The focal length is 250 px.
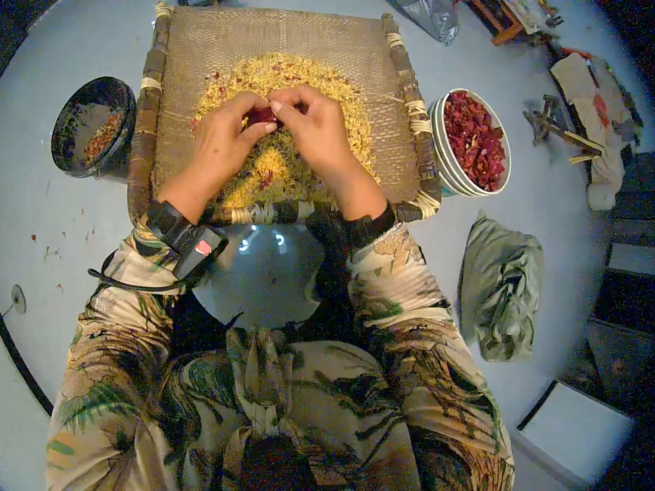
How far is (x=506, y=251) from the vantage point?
30.35 inches

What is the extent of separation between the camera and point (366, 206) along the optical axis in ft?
0.896

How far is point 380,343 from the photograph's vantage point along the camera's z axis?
0.874 ft

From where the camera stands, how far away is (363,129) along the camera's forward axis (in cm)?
50.4

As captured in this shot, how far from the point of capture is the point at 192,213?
0.244 meters

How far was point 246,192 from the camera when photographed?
1.466 feet

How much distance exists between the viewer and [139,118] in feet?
1.103

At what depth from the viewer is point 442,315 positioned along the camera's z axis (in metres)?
0.274

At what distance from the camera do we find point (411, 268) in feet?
0.944
